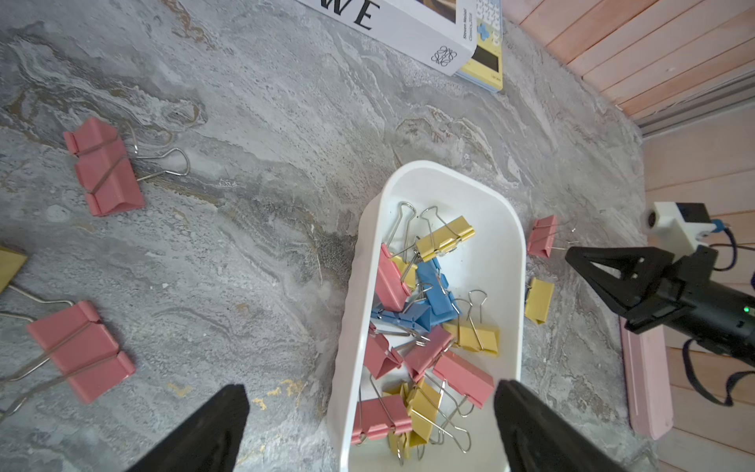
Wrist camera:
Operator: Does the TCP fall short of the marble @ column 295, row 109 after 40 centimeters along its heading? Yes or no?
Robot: no
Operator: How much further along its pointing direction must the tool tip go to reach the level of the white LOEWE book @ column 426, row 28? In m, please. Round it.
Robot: 0.26 meters
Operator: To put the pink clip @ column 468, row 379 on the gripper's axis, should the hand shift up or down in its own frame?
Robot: down
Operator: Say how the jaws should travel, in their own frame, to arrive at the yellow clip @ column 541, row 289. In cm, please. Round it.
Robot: right: 22 centimeters, down: 12 centimeters, forward: 22 centimeters
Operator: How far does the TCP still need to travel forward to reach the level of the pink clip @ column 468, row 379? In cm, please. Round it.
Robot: 10 centimeters
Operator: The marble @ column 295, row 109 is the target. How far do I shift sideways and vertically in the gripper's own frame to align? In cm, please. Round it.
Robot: left: 7 centimeters, up: 8 centimeters
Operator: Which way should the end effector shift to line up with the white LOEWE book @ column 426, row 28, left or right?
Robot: right
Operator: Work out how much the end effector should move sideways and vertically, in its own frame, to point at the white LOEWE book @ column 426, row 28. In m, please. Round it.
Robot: right: 0.05 meters, up: 0.15 meters
